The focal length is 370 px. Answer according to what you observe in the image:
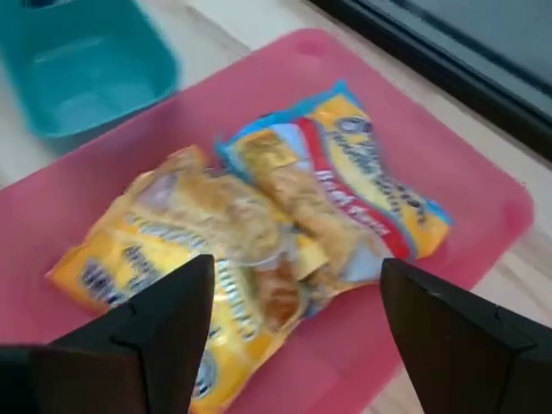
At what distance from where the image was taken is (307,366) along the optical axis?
0.717 feet

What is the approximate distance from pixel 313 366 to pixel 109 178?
16.4 centimetres

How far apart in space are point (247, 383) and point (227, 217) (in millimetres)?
95

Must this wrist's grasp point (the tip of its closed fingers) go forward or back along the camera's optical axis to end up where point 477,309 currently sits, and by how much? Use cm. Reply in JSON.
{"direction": "back", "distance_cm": 3.7}

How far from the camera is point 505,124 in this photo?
0.32m

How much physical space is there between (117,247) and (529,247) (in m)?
0.28

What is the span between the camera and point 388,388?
8.66 inches

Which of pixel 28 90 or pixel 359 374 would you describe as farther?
pixel 28 90

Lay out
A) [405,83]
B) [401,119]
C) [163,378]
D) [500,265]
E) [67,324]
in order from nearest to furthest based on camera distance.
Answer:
[163,378]
[67,324]
[401,119]
[500,265]
[405,83]

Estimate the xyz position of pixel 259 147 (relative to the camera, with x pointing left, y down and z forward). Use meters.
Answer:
(0.010, -0.035, 0.224)

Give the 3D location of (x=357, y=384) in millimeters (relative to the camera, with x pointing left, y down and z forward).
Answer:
(-47, 103, 218)

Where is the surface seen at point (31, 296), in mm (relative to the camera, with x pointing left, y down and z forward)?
(145, 53, 216)

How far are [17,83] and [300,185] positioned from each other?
0.723 ft

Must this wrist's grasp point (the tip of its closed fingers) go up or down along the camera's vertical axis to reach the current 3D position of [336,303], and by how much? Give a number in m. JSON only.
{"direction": "down", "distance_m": 0.041}

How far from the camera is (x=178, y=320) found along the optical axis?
2.97 inches

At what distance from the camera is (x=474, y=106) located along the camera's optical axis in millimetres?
326

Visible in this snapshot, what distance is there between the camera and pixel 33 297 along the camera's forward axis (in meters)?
0.22

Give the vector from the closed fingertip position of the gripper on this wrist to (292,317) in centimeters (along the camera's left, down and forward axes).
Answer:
(-0.1, 3.8, 8.2)

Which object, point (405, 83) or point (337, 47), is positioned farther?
point (405, 83)

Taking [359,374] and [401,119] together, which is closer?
[359,374]

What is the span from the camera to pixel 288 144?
22.8 centimetres

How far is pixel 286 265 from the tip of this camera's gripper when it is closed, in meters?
0.08

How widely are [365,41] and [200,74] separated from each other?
6.25 inches

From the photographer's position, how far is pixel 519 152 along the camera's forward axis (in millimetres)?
312

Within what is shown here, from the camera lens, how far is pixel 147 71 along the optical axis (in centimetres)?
29.9

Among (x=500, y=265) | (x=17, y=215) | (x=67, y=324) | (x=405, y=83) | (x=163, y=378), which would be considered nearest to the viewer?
(x=163, y=378)

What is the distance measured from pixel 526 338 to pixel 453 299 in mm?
16
